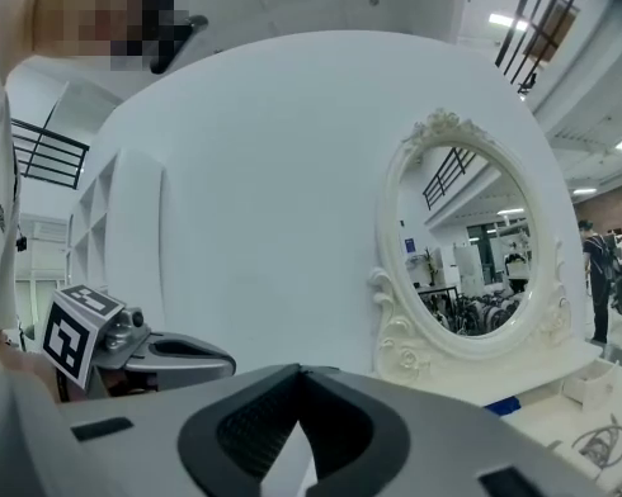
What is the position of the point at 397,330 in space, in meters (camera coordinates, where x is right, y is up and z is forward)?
(0.228, -0.207, 0.449)

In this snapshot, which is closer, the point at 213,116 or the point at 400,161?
the point at 400,161

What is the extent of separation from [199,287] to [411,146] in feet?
2.85

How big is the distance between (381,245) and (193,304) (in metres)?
0.73

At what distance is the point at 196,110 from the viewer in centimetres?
87.1

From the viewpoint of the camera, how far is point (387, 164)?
556mm

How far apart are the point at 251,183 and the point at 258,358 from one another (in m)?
0.62

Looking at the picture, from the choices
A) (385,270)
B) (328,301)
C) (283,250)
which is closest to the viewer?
(385,270)

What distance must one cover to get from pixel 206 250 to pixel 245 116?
2.008ft

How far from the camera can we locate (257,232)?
64.1 cm

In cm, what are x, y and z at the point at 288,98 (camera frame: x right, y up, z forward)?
(-8.3, 62.8, 70.0)

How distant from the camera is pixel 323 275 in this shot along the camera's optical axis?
561 mm

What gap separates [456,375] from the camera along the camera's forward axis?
0.38 m

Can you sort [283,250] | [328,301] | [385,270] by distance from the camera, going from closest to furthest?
1. [385,270]
2. [328,301]
3. [283,250]

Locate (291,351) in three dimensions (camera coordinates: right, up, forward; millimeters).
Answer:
(-60, -325, 549)

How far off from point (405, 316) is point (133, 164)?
1.25 meters

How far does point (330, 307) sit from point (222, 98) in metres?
1.12

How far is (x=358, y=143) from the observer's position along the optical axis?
594 mm

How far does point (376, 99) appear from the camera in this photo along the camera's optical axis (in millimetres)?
603

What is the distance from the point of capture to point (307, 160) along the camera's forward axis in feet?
2.07

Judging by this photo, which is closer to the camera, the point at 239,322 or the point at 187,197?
the point at 239,322

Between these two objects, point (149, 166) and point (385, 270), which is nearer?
point (385, 270)

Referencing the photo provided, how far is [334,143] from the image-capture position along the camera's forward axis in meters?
0.61
